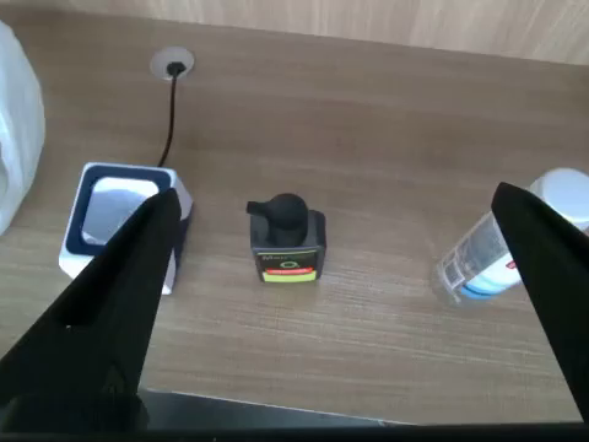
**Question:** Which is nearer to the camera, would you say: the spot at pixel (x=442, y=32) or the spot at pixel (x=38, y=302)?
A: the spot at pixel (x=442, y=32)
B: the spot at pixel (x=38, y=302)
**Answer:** B

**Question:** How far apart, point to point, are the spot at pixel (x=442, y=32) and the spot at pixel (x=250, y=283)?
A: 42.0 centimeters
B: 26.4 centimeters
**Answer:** A

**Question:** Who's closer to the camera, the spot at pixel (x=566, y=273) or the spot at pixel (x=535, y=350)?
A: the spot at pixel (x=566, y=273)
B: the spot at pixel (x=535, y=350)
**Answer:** A

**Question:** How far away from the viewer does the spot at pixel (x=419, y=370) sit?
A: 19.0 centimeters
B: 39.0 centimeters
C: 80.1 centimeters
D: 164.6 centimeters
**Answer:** B

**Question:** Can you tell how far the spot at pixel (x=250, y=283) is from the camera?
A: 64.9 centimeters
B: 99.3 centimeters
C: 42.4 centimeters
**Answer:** C

